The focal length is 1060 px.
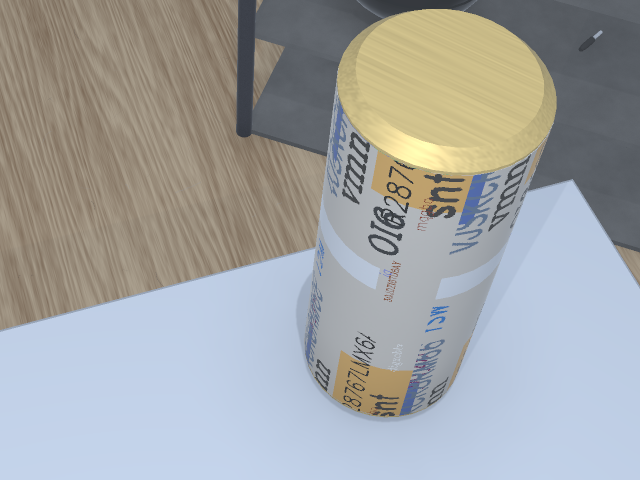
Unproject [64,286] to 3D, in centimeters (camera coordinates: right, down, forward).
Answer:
(-27.9, 5.1, 116.0)

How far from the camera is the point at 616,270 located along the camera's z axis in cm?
38.7

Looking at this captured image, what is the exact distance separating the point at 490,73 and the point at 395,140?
0.031 m

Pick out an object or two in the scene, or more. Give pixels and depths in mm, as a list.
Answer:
- can (419, 201): 249 mm

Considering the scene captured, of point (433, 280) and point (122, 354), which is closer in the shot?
point (433, 280)

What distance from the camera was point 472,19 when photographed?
0.861 feet

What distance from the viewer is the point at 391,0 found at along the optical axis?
1209mm

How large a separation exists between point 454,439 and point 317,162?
95.8cm

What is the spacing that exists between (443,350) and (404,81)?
9.6 cm

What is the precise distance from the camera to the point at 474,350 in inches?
14.30

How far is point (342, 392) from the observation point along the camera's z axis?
1.105ft

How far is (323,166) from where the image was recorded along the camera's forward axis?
1284 mm

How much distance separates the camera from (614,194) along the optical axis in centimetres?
128.4

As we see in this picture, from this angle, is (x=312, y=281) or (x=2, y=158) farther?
(x=2, y=158)

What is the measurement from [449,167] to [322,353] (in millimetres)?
109

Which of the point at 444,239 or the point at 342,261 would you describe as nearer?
the point at 444,239

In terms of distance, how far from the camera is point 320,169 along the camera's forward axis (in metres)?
1.281

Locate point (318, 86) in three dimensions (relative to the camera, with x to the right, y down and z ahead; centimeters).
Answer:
(-0.2, -19.5, 134.9)
